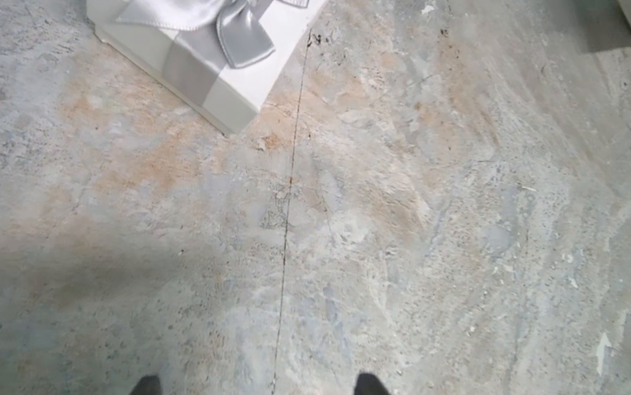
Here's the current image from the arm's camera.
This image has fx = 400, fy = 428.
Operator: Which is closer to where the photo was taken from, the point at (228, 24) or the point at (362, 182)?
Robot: the point at (228, 24)
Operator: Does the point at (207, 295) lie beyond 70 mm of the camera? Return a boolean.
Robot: true
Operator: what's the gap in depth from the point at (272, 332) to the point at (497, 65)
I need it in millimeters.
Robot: 100 mm
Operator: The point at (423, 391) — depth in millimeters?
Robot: 189 mm
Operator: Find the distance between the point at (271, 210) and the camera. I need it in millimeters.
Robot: 173 mm
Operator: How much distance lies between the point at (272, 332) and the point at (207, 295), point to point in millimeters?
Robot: 30 mm
